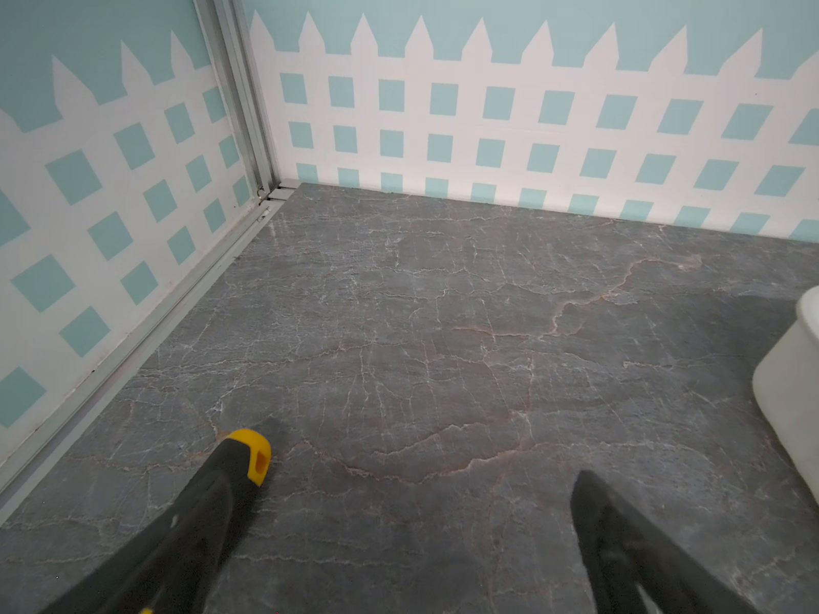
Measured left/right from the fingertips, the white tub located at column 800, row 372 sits 8.7 inches right.
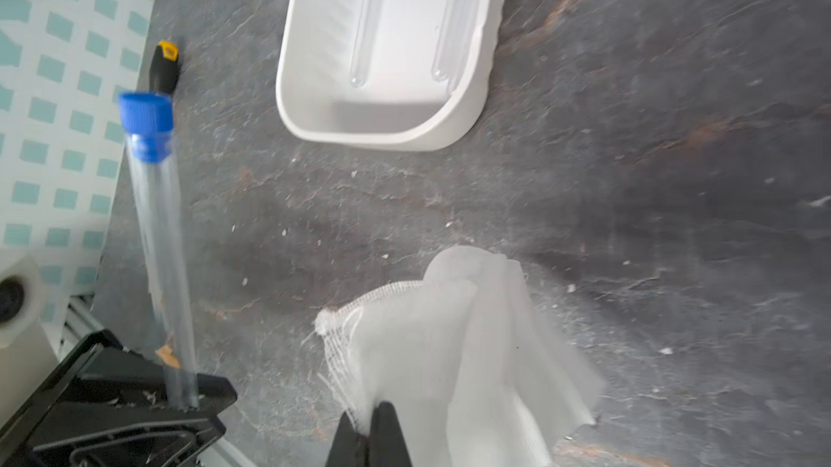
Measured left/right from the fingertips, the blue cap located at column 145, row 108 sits 2.8 inches left.
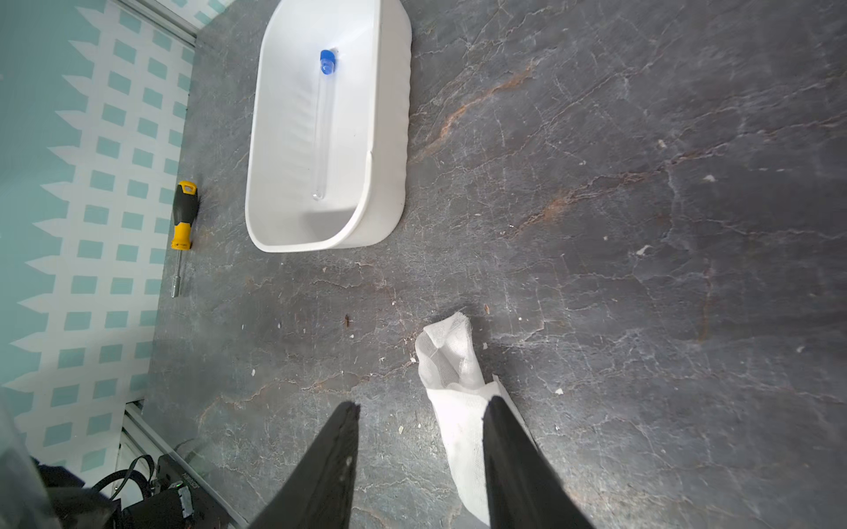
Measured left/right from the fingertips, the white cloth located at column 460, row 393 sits 1.0 inches right.
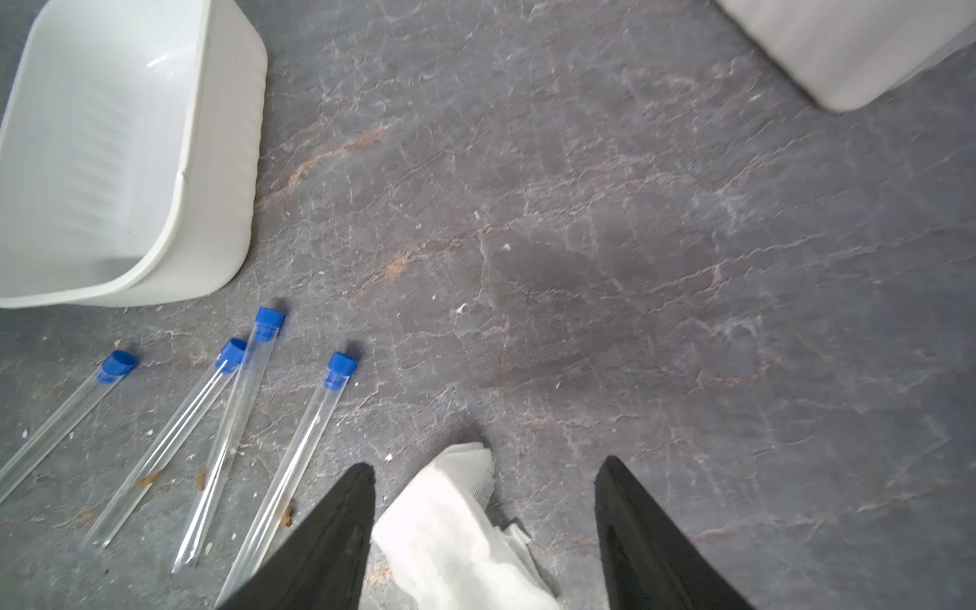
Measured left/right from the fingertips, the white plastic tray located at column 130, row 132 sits 12.3 inches left.
